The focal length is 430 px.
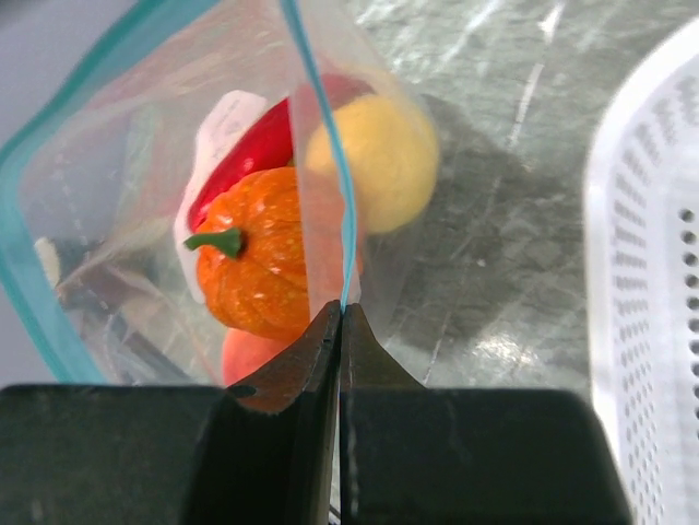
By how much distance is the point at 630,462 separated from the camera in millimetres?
193

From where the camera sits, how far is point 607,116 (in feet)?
0.591

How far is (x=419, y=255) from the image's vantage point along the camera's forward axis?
32.9 centimetres

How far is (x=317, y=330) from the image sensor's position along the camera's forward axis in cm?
11.4

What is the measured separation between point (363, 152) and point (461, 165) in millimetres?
117

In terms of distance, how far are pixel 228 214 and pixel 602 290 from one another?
172 mm

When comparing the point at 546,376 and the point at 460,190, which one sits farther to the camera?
the point at 460,190

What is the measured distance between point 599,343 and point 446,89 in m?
0.212

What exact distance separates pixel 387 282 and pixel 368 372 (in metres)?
0.261

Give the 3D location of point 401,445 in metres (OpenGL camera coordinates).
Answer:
(0.003, -0.014, -0.031)

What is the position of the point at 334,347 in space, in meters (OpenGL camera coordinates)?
(-0.006, -0.021, -0.105)

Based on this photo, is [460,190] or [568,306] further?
[460,190]

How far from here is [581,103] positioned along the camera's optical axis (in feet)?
0.864

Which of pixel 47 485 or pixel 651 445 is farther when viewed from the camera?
pixel 651 445

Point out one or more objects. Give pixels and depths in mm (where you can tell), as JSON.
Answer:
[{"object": "red chili", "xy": [255, 150], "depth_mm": 237}, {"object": "peach", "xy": [255, 356]}, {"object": "yellow lemon", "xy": [377, 160], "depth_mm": 217}, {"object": "teal zipper", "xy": [344, 178]}, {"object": "orange tomato", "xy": [261, 269], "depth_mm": 192}]

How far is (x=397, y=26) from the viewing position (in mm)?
337

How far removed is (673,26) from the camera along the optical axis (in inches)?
9.31

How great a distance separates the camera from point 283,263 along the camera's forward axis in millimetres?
190
